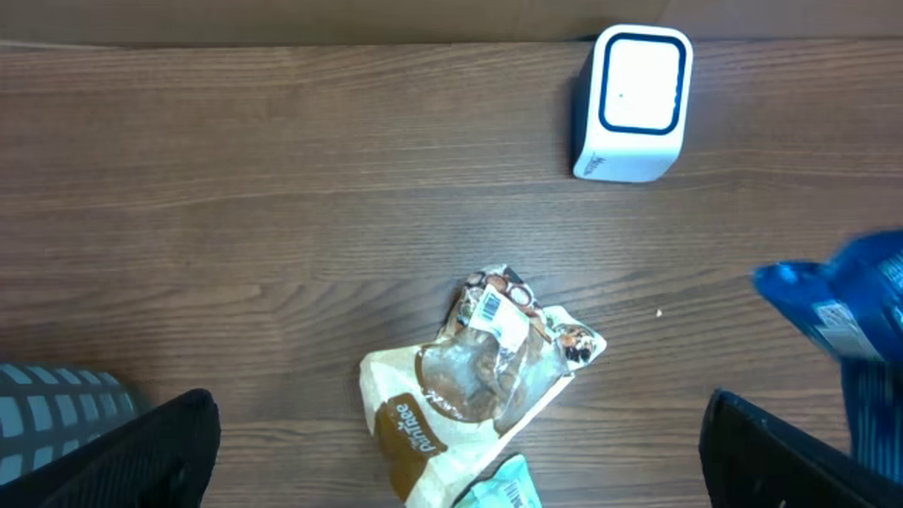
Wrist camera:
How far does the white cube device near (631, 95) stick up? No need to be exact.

91 millimeters

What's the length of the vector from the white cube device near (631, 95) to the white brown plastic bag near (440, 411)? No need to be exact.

318 millimeters

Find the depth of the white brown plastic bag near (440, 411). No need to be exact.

374 millimeters

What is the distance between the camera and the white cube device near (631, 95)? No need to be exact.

403 millimeters

